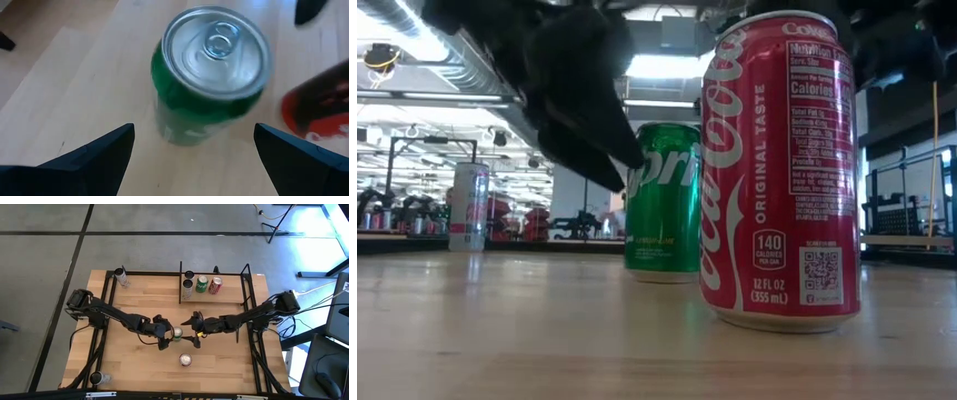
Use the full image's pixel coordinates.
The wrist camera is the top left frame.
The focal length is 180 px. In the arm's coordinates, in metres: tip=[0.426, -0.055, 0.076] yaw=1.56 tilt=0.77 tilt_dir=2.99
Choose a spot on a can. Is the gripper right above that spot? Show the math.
Can: at (213, 71)
Spot straight below the gripper: (175, 149)
Offset right in the picture ≈ 0.008 m
Offset up in the picture ≈ 0.027 m
Picture right, in the arm's axes = (cos(yaw), sin(yaw)) = (cos(1.56), sin(1.56)) = (0.011, 1.000)
Picture up, in the arm's axes = (-sin(yaw), cos(yaw)) = (-1.000, 0.011)
Move = offset right × picture right + offset up × picture up = 0.008 × (0.011, 1.000) + 0.027 × (-1.000, 0.011) = (-0.027, 0.008) m
Target = tip + move = (0.426, -0.055) + (-0.027, 0.008) = (0.399, -0.047) m
Distance to move = √((-0.027)² + 0.008²) = 0.028 m
Lined up (within 0.02 m)? 0.028 ≥ 0.02, so no
